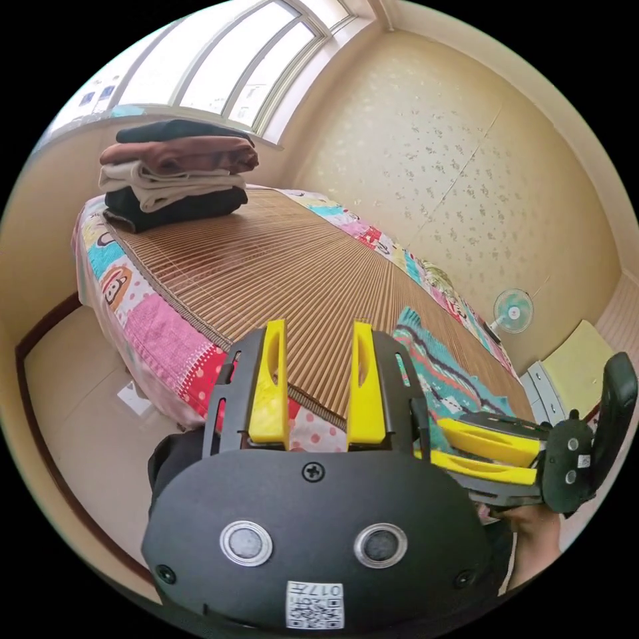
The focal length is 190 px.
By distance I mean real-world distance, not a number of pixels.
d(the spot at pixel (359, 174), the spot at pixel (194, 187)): 65 in
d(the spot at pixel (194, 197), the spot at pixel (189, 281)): 12 in
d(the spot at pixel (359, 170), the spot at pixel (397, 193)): 16 in
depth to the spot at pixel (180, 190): 11 in
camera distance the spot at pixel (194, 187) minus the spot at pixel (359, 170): -42 in
